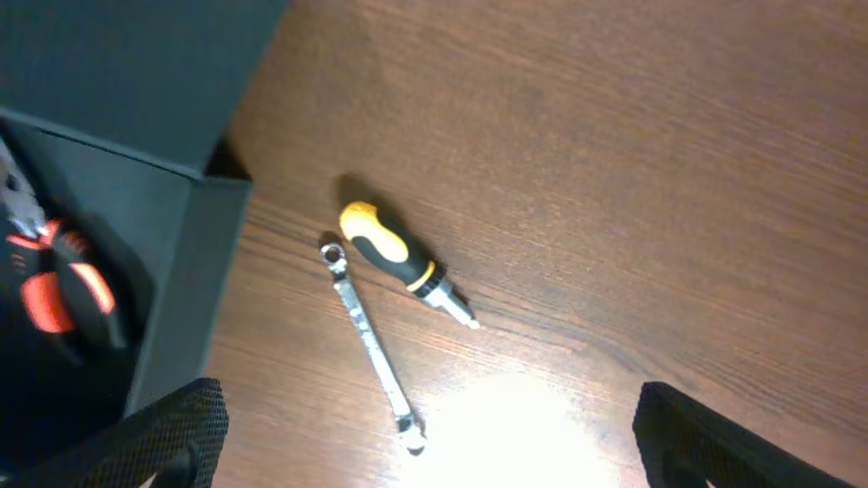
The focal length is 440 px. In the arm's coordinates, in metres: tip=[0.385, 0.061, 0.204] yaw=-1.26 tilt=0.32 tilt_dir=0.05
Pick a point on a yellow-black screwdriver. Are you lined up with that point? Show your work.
Yellow-black screwdriver: at (381, 239)
Where the gripper would land: (405, 264)
Error right in the image ≈ -0.015 m
Error up in the image ≈ 0.016 m
Image right, in the arm's axes = (cos(yaw), sin(yaw)) = (cos(-1.26), sin(-1.26)) = (0.306, -0.952)
Image up, in the arm's axes = (-sin(yaw), cos(yaw)) = (0.952, 0.306)
Move = error right × image right + error up × image up = -0.015 × (0.306, -0.952) + 0.016 × (0.952, 0.306) = (0.011, 0.019) m
Target = tip + move = (0.385, 0.061) + (0.011, 0.019) = (0.396, 0.080) m
Length of the move = √(0.011² + 0.019²) = 0.022 m
Lined up (within 0.02 m)? 0.022 ≥ 0.02, so no
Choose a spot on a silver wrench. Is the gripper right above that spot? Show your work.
Silver wrench: at (332, 252)
Where the gripper would land: (405, 264)
Error right in the image ≈ -0.048 m
Error up in the image ≈ 0.004 m
Image right, in the arm's axes = (cos(yaw), sin(yaw)) = (cos(-1.26), sin(-1.26)) = (0.306, -0.952)
Image up, in the arm's axes = (-sin(yaw), cos(yaw)) = (0.952, 0.306)
Move = error right × image right + error up × image up = -0.048 × (0.306, -0.952) + 0.004 × (0.952, 0.306) = (-0.011, 0.047) m
Target = tip + move = (0.385, 0.061) + (-0.011, 0.047) = (0.374, 0.108) m
Length of the move = √((-0.011)² + 0.047²) = 0.048 m
Lined up (within 0.02 m)? 0.048 ≥ 0.02, so no
